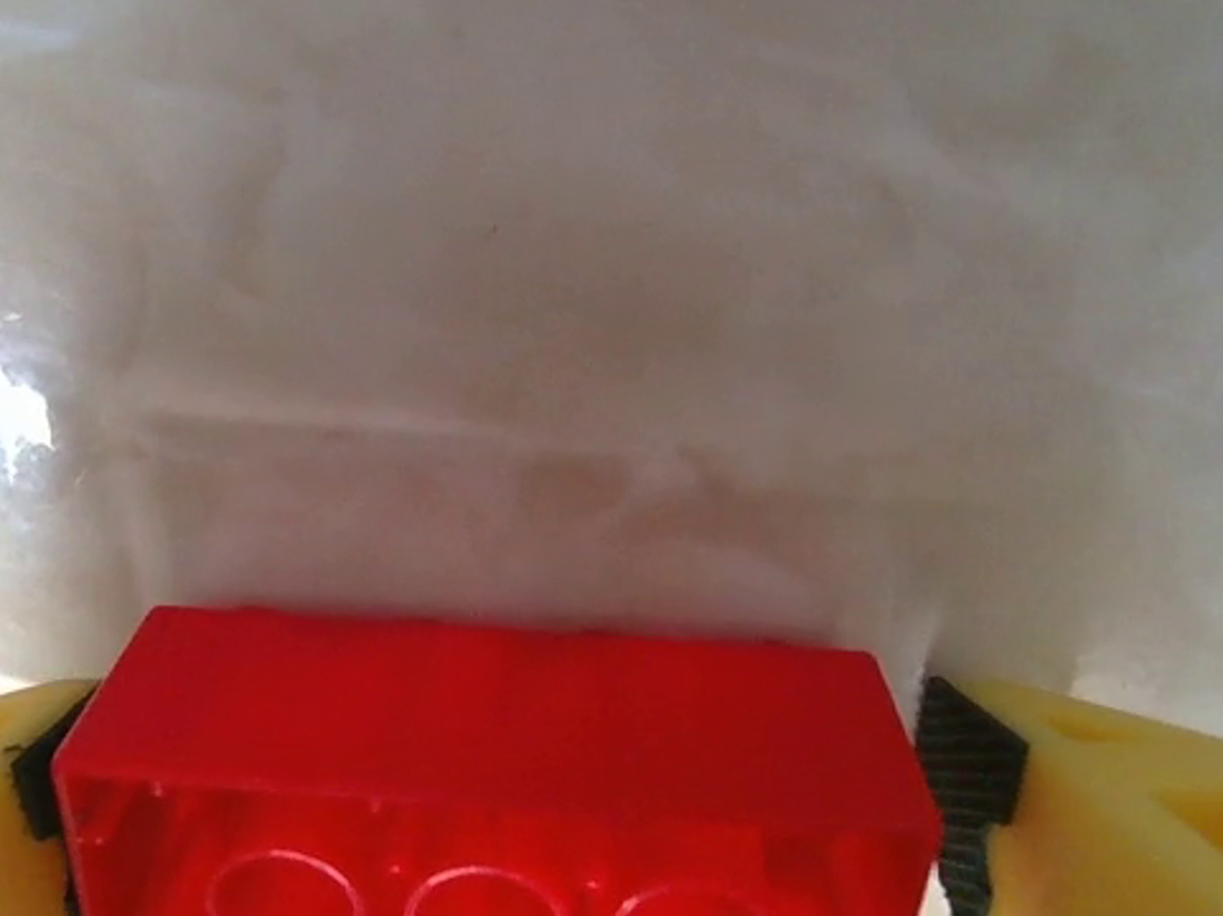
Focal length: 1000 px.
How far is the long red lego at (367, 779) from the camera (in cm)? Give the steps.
Real span ~ 6.5 cm
Edge pixels: (54, 779), (924, 779)
Apparent span = 924 - 54 = 870 px
Depth = focal length * real span / apparent span = 1000 * 6.5 / 870 = 7.5 cm
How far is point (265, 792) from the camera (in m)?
0.072
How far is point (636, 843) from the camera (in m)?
0.073
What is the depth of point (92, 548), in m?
0.092
